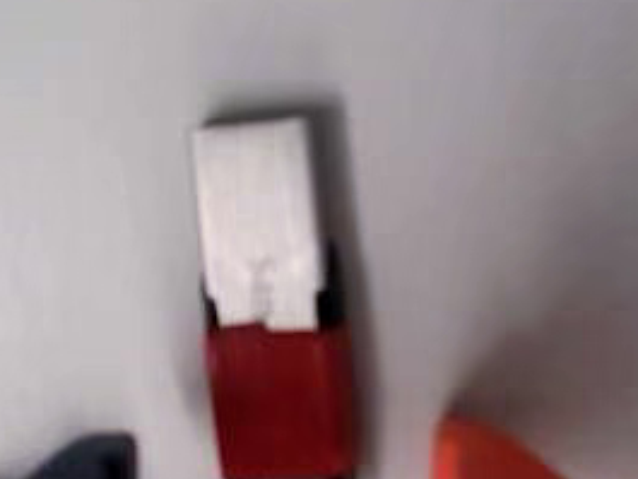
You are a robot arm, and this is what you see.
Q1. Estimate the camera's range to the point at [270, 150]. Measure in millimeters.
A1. 149 mm

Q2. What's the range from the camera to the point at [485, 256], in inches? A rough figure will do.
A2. 6 in

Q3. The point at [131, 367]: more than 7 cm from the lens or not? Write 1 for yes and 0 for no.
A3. 1

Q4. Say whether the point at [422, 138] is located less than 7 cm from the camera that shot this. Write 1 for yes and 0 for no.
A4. 0

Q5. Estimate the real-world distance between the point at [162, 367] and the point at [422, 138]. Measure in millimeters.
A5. 27 mm

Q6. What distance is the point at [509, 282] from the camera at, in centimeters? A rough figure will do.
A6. 15 cm

